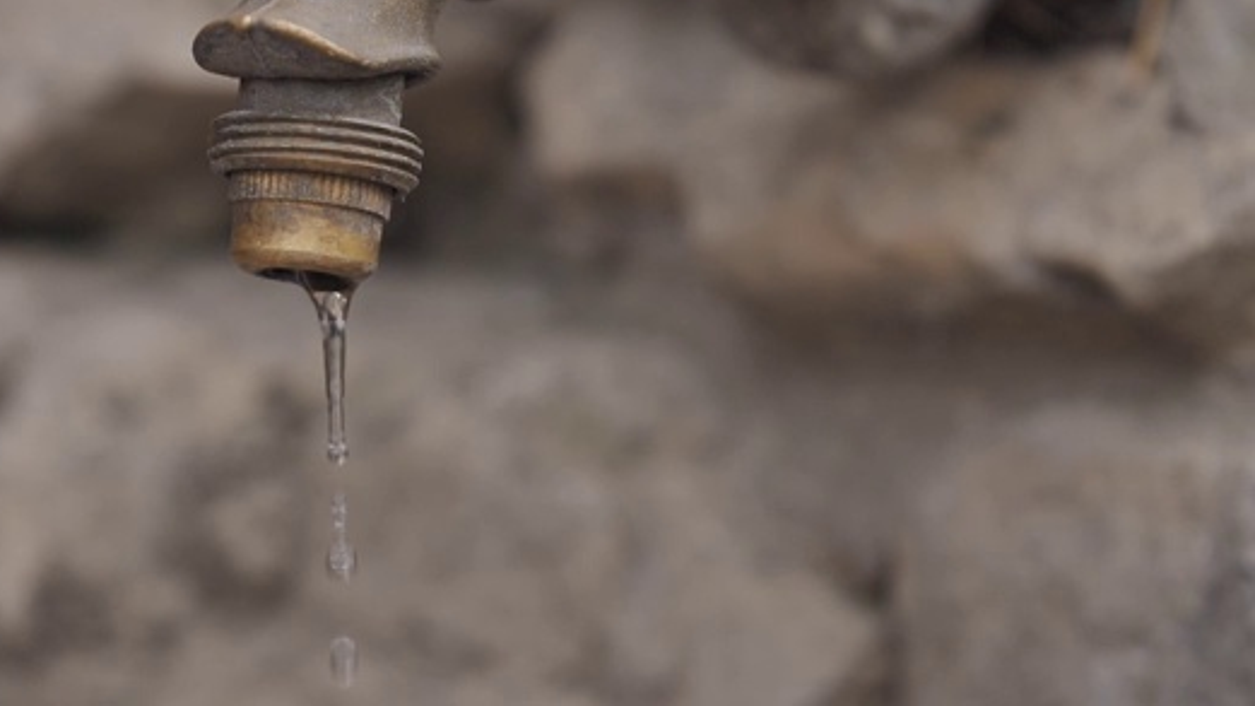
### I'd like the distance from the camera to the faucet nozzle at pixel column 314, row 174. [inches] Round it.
15

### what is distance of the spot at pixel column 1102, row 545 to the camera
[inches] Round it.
19

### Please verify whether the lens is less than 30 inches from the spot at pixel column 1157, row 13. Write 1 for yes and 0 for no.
1

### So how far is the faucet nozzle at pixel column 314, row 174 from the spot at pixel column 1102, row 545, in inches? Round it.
7

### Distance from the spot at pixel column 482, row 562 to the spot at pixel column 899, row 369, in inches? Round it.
3

